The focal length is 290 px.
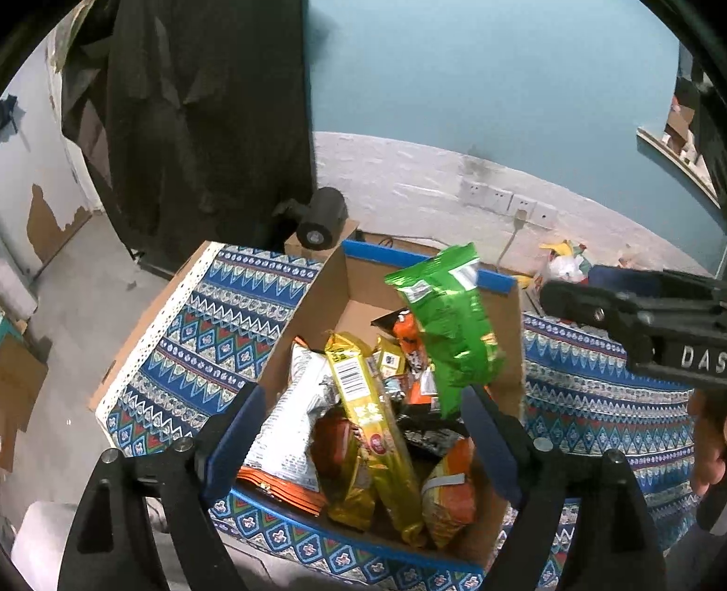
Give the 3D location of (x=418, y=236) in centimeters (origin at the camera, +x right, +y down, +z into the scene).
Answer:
(20.4, -21.7, 103.2)

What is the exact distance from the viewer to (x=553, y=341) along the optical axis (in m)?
0.379

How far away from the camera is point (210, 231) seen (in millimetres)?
600

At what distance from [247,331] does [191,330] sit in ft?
0.316

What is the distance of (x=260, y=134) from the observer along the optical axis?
23.88 inches

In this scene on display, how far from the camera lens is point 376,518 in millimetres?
232

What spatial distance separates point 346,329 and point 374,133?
2.237 feet

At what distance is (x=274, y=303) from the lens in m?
0.434

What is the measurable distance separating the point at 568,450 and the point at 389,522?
0.264 meters

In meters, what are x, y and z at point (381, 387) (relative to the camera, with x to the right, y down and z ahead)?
(0.016, 0.078, 0.237)

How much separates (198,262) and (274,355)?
0.340m

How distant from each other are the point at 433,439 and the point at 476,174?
31.14 inches

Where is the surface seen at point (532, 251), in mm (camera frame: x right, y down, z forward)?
(607, -164, 897)

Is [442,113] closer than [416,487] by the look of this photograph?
No

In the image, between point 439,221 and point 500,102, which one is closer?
point 500,102

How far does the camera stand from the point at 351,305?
0.428 m

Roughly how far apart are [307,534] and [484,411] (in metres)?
0.258

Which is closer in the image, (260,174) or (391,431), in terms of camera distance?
(391,431)

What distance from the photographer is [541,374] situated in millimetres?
349

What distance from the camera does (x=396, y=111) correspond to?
719 millimetres

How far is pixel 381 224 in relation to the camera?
1045 millimetres

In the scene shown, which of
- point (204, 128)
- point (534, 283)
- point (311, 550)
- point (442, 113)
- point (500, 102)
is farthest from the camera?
point (534, 283)

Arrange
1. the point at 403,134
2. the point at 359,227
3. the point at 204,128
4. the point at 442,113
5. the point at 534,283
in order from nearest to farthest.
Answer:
the point at 204,128, the point at 442,113, the point at 403,134, the point at 534,283, the point at 359,227
